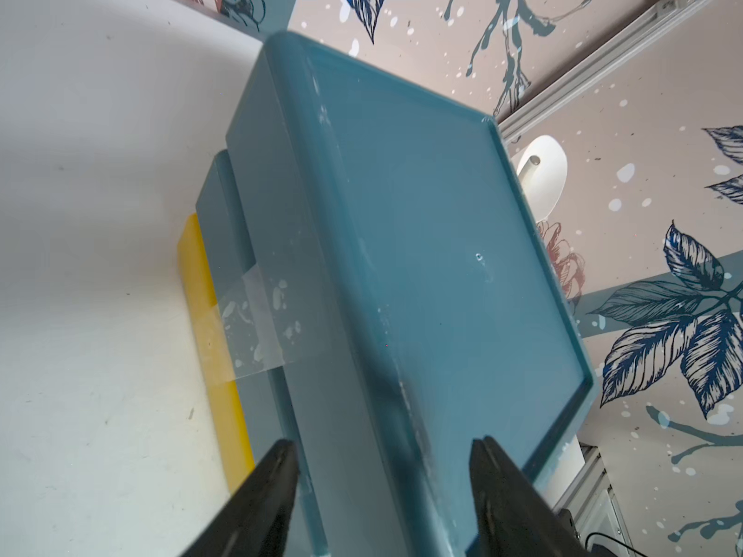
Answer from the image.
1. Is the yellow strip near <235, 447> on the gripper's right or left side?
left
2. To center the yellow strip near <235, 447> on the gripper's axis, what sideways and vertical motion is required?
left by 4.2 inches, down by 4.5 inches
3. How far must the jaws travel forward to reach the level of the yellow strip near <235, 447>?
3.2 inches
